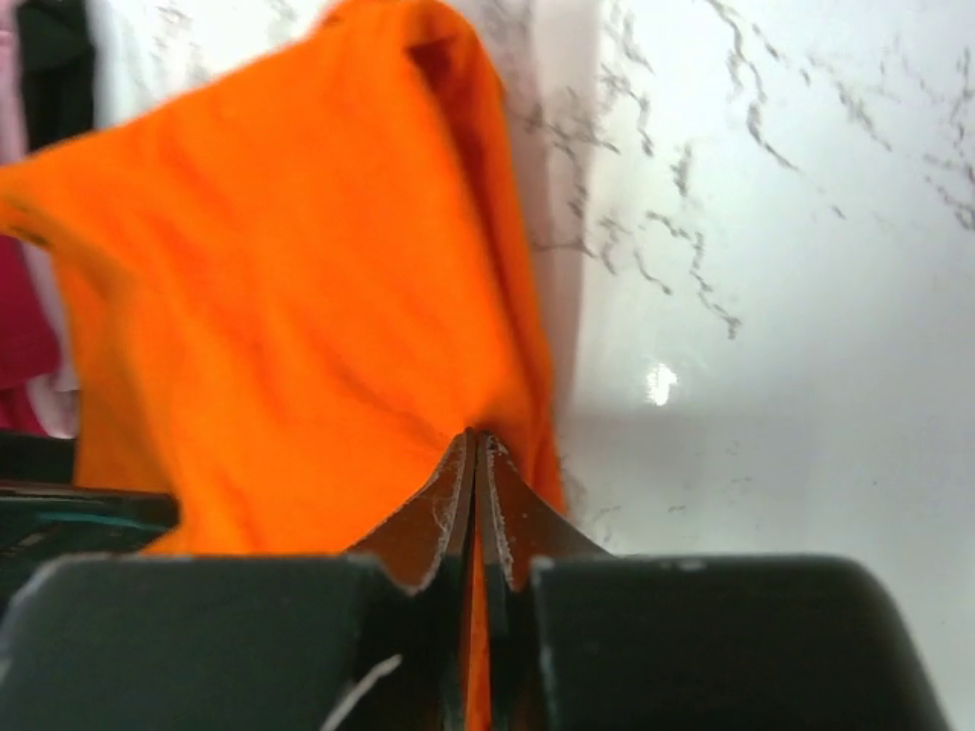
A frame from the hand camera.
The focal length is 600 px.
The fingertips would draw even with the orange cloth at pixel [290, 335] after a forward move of four centimetres.
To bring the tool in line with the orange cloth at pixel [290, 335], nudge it left.
